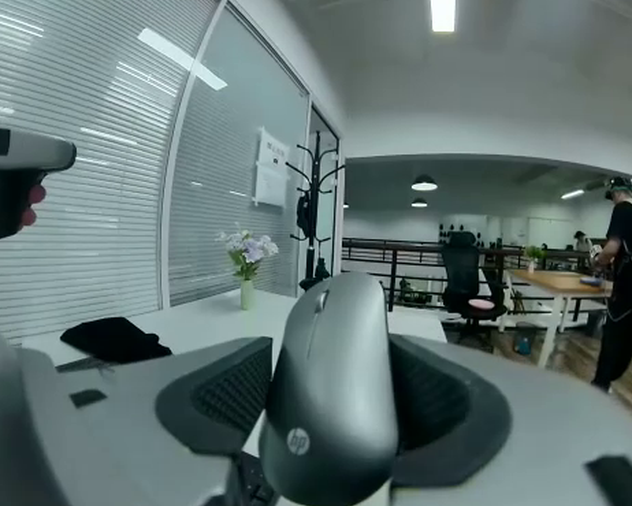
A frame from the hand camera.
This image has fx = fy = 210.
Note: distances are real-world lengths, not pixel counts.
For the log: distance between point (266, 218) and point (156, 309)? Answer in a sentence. The straight-line distance between point (266, 218) and point (156, 309) is 0.80 metres.
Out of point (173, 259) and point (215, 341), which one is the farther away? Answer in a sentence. Ranking point (173, 259) and point (215, 341) by depth, the farther comes out as point (173, 259).
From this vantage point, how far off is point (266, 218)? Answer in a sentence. From where the picture was taken, point (266, 218) is about 1.29 metres away.
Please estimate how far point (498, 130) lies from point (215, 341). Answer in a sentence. The direct distance between point (498, 130) and point (215, 341) works out to 3.11 metres.
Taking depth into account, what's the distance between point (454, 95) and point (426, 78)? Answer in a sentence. Taking depth into account, point (454, 95) and point (426, 78) are 0.44 metres apart.
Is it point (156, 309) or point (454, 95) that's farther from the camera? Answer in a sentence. Checking point (156, 309) against point (454, 95), the farther from the camera turns out to be point (454, 95).
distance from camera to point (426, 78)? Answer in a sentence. Seen from the camera, point (426, 78) lies at a depth of 1.91 metres.
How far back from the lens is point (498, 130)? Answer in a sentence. The distance from the camera to point (498, 130) is 1.64 metres.
